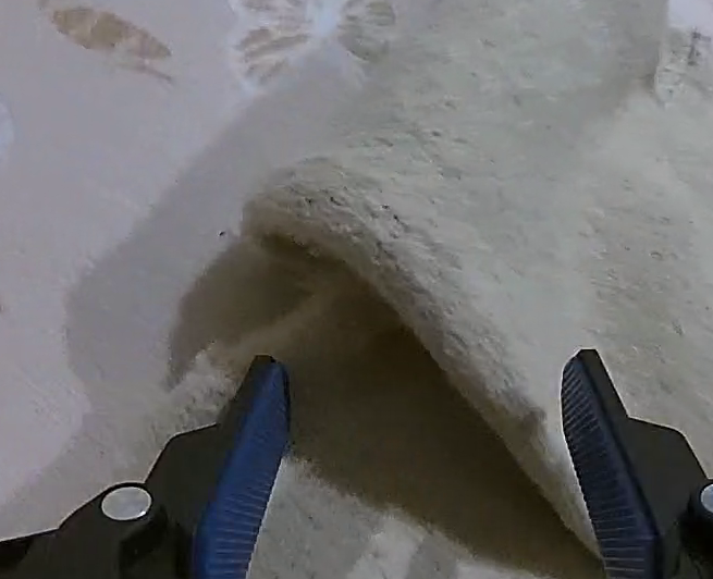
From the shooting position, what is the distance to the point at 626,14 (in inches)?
7.07

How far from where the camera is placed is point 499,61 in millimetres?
149

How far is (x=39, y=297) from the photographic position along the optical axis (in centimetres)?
12.5

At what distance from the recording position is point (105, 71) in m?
0.146

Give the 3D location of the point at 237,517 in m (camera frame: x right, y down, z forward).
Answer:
(-0.017, 0.032, 0.090)

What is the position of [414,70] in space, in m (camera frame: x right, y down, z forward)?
(0.012, -0.049, 0.143)

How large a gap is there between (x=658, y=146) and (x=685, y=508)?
16.0cm

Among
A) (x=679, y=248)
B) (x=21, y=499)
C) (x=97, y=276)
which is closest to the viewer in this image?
(x=21, y=499)

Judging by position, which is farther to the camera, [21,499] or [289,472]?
[289,472]

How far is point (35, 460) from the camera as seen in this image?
4.51 inches

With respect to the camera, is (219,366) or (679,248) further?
(679,248)

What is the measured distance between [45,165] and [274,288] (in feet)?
0.191

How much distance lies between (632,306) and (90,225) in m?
0.134

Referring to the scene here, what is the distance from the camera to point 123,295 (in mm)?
133

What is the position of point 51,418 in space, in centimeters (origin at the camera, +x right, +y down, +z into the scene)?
(-5.9, 2.6, 11.9)

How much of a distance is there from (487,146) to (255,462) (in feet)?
0.268

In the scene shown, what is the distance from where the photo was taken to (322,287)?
0.141 meters

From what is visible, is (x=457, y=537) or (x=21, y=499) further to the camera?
(x=457, y=537)

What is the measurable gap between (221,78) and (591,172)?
0.336 feet

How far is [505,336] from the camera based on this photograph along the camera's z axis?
0.126m

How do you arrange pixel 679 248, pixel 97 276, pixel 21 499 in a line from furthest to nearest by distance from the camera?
pixel 679 248 → pixel 97 276 → pixel 21 499

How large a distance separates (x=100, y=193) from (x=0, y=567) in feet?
0.283

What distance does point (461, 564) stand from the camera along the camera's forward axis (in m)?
0.142
